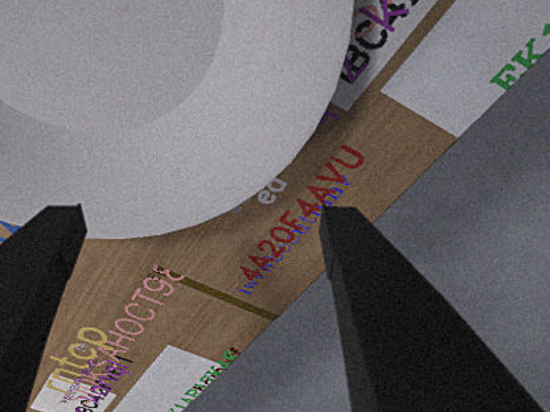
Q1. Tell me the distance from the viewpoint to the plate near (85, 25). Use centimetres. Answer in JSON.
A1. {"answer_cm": 16.8}

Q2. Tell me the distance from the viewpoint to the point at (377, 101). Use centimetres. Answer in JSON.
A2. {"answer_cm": 19.3}

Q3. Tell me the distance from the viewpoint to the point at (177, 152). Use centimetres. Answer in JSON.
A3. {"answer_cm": 19.6}

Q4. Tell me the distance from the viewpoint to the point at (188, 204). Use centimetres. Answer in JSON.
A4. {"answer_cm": 19.9}

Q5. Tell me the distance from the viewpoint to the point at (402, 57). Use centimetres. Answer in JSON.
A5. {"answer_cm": 18.2}

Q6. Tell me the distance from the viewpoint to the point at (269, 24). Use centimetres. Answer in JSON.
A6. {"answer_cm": 16.2}

